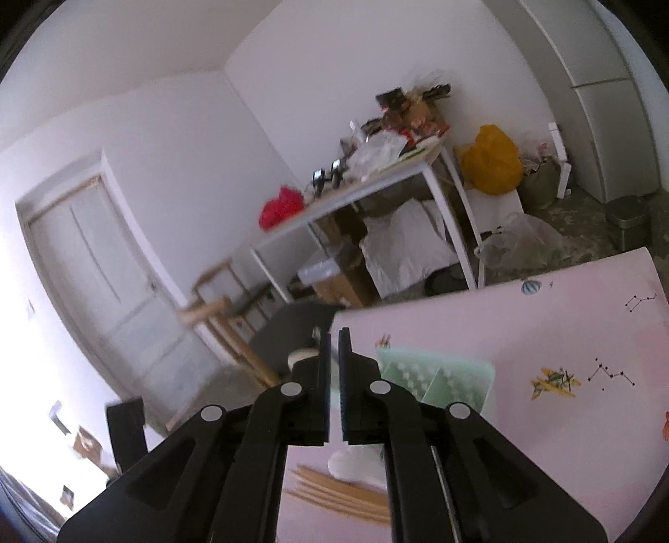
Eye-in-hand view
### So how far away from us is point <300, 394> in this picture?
0.076 m

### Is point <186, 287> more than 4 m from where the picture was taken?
no

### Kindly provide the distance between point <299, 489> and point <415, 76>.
2.228 m

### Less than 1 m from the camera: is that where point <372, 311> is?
yes

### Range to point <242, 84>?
2.204 m

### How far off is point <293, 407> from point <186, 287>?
1.962 m

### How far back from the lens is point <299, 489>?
0.273 m

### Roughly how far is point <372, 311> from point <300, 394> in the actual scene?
0.550 m

